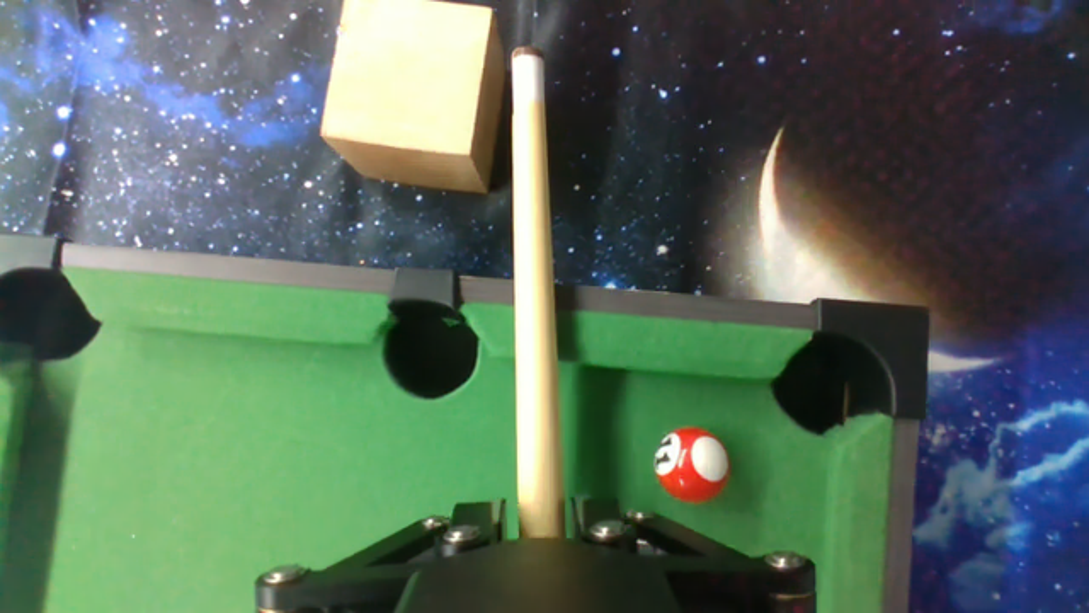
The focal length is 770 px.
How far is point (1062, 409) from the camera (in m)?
0.327
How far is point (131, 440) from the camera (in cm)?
28.6
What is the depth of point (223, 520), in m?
0.282
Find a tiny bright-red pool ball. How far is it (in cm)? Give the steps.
Position in the image: (689, 458)
Opposite edges: (655, 465), (729, 465)
Apparent span = 729 - 655 = 74 px
Real span ~ 2.4 cm
Depth = focal length * real span / apparent span = 770 * 2.4 / 74 = 25.0 cm
